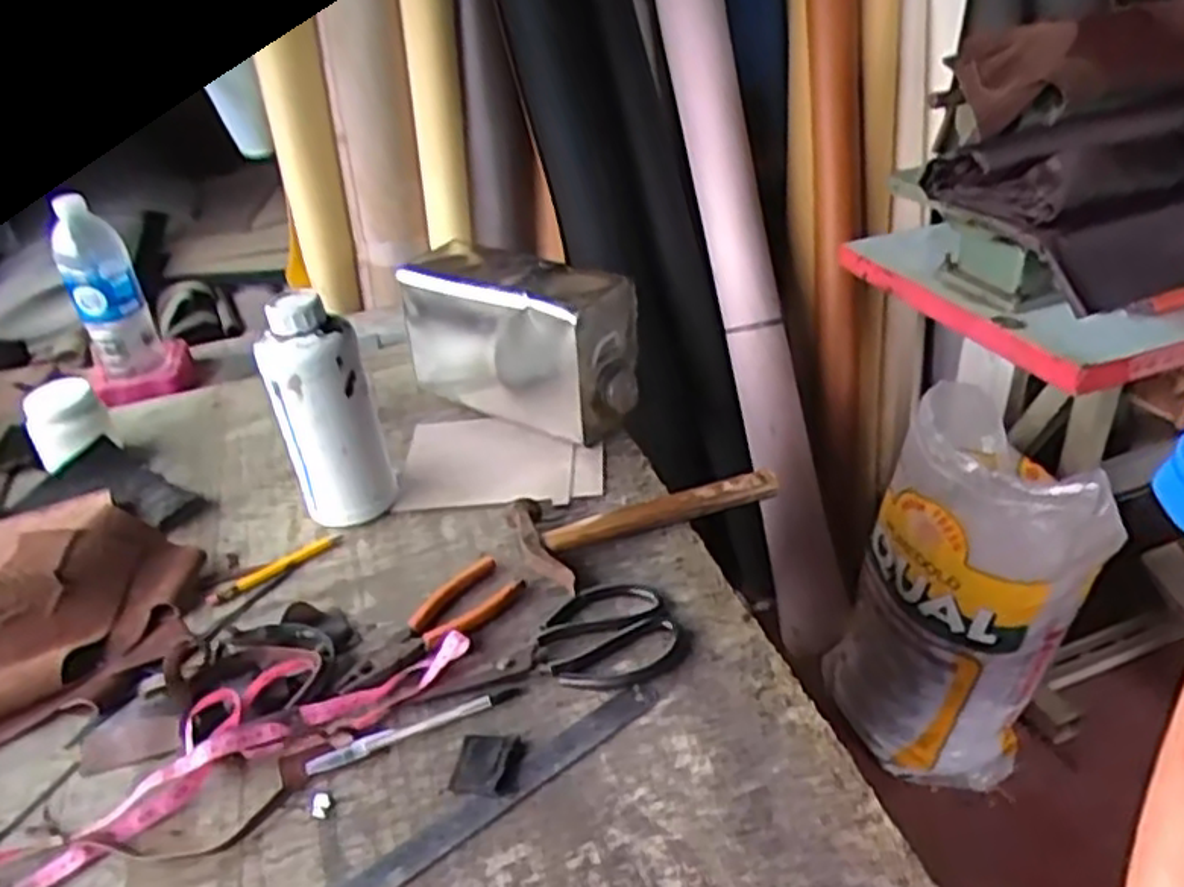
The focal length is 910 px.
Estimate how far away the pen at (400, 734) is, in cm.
63.8
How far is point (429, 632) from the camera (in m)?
0.710
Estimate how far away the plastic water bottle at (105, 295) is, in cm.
111.0
